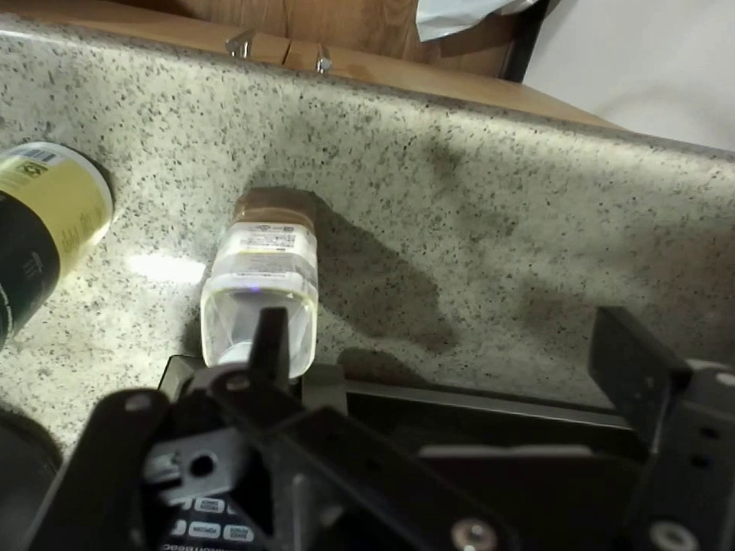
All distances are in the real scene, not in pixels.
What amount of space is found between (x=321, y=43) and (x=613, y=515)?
119.4cm

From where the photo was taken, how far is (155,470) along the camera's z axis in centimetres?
10.0

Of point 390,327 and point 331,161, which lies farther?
point 390,327

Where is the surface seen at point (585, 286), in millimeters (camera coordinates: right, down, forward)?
(184, 9, 486)

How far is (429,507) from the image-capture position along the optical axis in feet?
0.24

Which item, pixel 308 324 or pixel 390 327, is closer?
pixel 308 324

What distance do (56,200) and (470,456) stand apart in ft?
1.05

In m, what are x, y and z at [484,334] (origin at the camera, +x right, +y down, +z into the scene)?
(0.102, 0.052, 0.499)

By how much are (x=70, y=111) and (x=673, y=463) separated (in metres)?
0.41

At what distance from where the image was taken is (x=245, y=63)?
15.12 inches

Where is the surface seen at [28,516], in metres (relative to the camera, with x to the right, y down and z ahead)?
(-0.284, 0.202, 0.456)

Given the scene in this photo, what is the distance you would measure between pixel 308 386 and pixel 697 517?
323 mm

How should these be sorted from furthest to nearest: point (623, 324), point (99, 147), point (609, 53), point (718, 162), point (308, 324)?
point (609, 53) → point (718, 162) → point (99, 147) → point (308, 324) → point (623, 324)

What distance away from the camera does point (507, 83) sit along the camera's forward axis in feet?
3.65

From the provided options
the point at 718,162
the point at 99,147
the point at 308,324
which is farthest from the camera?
the point at 718,162

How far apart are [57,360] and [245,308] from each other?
288 mm

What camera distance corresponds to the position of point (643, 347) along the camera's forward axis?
137 millimetres

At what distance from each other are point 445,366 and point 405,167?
189 mm

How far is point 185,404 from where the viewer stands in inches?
4.49

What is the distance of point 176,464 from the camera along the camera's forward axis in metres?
0.11

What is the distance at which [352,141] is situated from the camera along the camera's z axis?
1.343 feet

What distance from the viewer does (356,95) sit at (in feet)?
1.30

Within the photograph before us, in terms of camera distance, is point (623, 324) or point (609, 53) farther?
point (609, 53)
